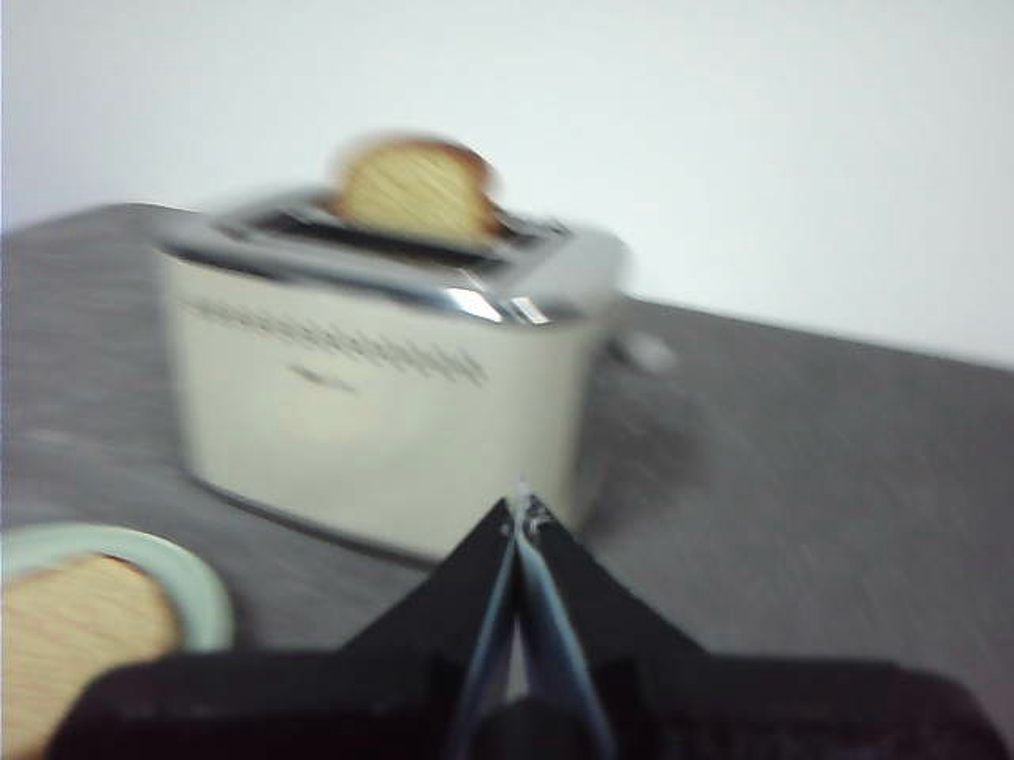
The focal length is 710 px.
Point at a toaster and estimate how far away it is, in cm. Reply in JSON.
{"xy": [374, 380], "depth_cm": 35.2}
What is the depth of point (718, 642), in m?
0.382
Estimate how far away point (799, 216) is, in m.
0.683
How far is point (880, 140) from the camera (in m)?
0.632
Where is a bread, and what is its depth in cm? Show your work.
Location: (417, 186)
Endpoints: (345, 176), (487, 196)
Span in pixels = √((487 - 345)² + (196 - 176)²) = 143 px
Actual span ≈ 7.5 cm
Depth = focal length · actual span / span in pixels = 710 · 7.5 / 143 = 37.2 cm
